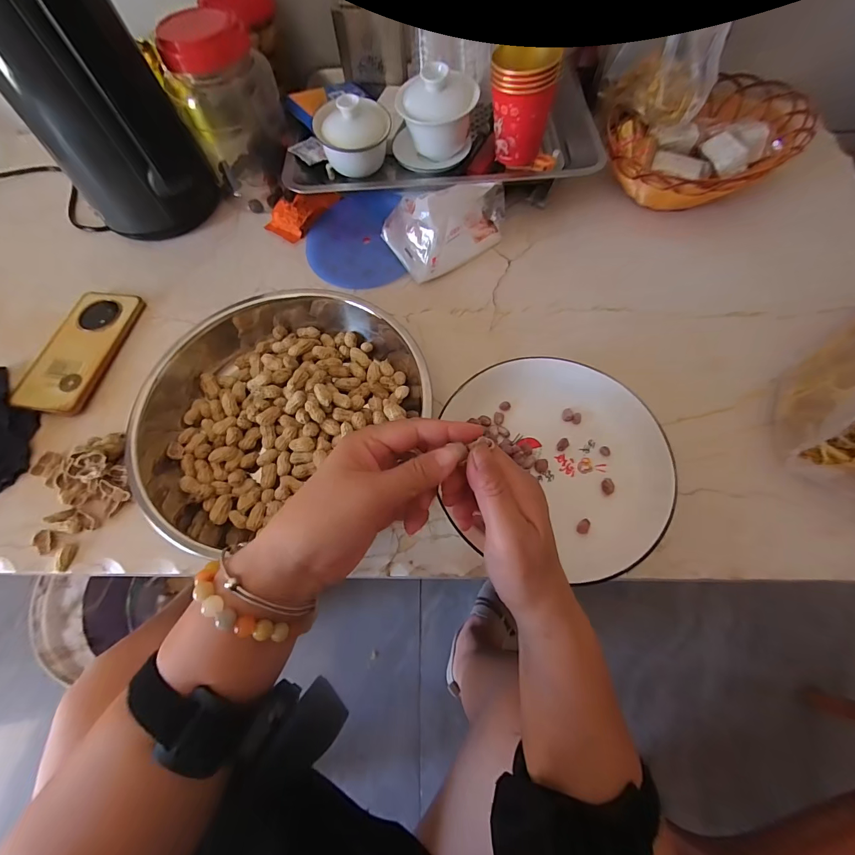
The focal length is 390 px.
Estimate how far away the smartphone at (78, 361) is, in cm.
44.5
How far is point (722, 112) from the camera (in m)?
0.478
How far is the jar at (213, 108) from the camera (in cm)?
48.9
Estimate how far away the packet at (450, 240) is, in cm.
46.0
